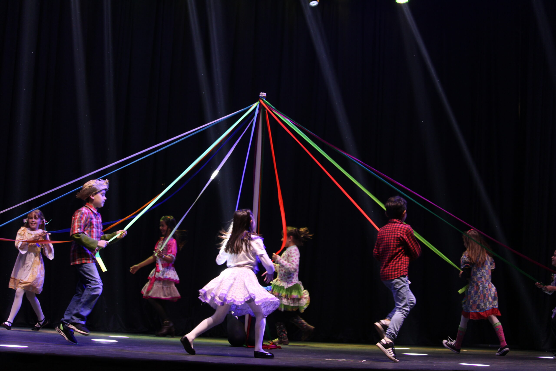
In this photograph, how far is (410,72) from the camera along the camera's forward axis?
7.39 meters

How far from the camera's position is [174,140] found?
7.09m

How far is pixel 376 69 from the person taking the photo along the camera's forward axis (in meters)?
7.33

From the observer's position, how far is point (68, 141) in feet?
22.9

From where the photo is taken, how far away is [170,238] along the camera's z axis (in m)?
6.38

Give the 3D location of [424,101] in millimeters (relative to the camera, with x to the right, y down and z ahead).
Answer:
(2215, -1272, 7324)

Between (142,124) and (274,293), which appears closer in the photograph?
(274,293)

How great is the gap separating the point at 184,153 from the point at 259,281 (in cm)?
213

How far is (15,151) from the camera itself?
6840mm

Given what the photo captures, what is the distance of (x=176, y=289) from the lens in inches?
246

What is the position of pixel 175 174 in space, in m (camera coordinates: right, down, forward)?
(-1.48, -0.15, 6.99)

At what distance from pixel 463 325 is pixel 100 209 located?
16.1ft

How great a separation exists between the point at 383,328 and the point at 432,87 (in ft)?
13.2

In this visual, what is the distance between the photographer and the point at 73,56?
279 inches

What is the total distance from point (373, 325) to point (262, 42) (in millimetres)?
4431

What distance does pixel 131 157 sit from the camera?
5.11m

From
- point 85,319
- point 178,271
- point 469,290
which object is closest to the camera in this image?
point 85,319

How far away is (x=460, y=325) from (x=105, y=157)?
512cm

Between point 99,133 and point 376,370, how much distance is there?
5.30 meters

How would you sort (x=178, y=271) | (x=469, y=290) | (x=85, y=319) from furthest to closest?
1. (x=178, y=271)
2. (x=469, y=290)
3. (x=85, y=319)

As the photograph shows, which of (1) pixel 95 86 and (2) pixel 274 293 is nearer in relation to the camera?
(2) pixel 274 293

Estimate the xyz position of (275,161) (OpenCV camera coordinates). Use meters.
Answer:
(-0.04, -0.32, 6.43)

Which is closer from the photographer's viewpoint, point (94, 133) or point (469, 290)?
point (469, 290)
